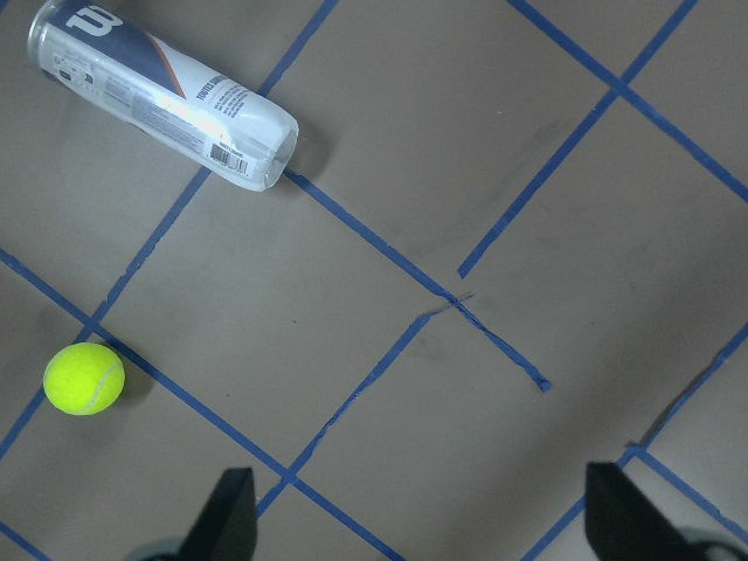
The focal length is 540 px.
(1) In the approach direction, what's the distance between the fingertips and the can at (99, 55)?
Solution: About 28.0 centimeters.
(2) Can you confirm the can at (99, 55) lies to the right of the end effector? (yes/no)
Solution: No.
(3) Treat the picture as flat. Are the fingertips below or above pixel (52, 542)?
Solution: Above.
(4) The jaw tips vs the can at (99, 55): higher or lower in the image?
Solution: Lower.
